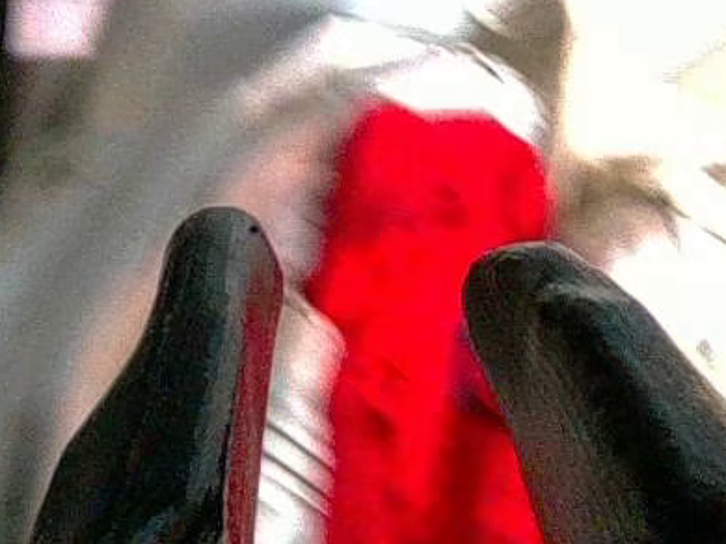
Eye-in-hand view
The camera sees pixel (185,192) at a depth of 8.0in.
The z-distance from the camera to pixel (228,220) is 3.8in.
Pixel (600,248) has a depth from the camera of 9.4in.
Seen from the camera, pixel (367,114) lies at a depth of 9.3in.
Along the camera's viewing axis, pixel (581,144) is 11.2in out.
